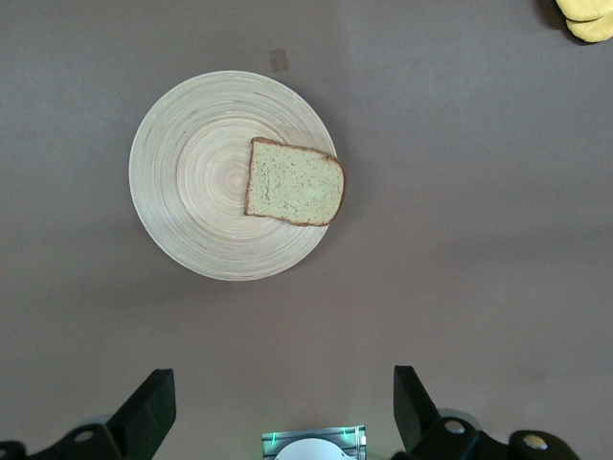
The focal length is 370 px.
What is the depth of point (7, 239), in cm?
57.8
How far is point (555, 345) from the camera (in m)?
0.66
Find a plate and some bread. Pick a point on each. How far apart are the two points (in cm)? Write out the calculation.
Plate: at (190, 153), depth: about 54.7 cm
Bread: at (297, 182), depth: about 53.0 cm
Difference across the image: about 16.5 cm
Depth difference = 54.7 - 53.0 = 1.7 cm
Distance = sqrt(difference across the image^2 + depth difference^2) = sqrt(16.5^2 + 1.7^2) = 16.6 cm
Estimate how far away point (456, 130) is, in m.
0.56
